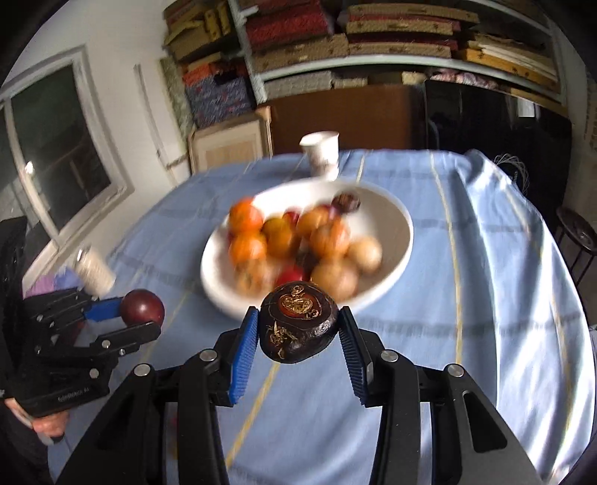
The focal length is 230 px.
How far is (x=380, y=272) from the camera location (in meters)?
0.213

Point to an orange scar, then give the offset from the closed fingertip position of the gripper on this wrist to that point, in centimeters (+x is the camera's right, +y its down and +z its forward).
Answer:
(297, 304), offset (-0.2, -1.1, -1.4)

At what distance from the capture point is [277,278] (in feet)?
0.727

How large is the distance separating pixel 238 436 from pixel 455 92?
50.81 inches

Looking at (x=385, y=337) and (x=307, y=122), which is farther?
(x=307, y=122)

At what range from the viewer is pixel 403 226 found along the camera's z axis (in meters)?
0.242

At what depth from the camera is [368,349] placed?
84 millimetres

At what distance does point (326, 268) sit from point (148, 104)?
1643mm

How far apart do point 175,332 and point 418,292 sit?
0.275m

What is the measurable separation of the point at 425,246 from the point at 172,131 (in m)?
1.693

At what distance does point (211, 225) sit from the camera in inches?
15.68

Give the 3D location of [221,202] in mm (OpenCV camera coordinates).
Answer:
(-168, -112, 464)

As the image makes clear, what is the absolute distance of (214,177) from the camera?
0.607 meters

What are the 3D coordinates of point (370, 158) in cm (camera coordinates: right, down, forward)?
(15.6, -21.2, 46.2)

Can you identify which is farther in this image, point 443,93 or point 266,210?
point 443,93

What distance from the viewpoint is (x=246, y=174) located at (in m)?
0.558

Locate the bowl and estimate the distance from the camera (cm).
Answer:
(404, 238), 22.8 cm

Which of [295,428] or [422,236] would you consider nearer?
[295,428]

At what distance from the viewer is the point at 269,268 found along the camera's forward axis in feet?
0.724
